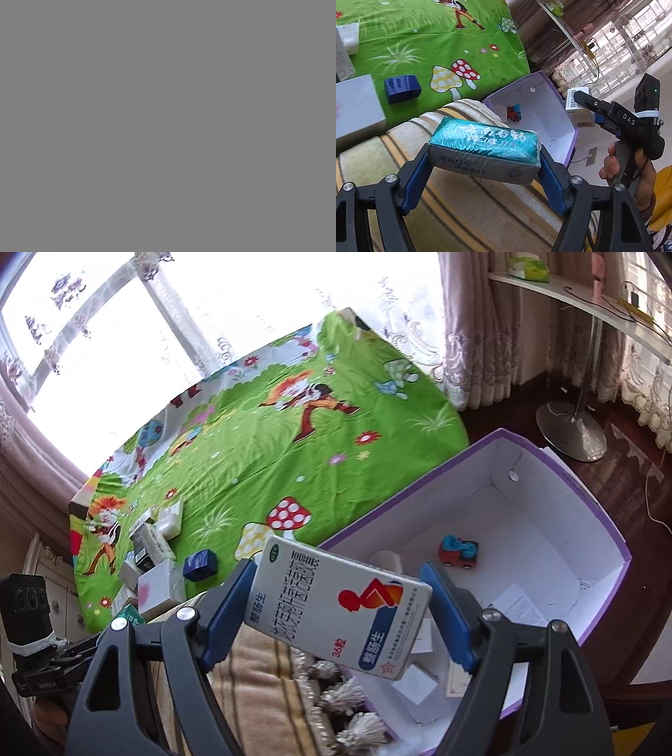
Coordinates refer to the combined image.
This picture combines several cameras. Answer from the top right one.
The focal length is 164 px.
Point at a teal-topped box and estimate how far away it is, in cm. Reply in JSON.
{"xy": [486, 147], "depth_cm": 9.0}
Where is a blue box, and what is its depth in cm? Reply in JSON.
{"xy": [403, 89], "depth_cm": 19.5}
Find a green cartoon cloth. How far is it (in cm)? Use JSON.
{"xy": [422, 30], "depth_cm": 30.0}
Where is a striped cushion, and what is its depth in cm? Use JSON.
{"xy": [446, 210], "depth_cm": 10.0}
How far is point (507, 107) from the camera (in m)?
0.468
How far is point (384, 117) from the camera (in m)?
0.156
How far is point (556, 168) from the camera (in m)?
0.078
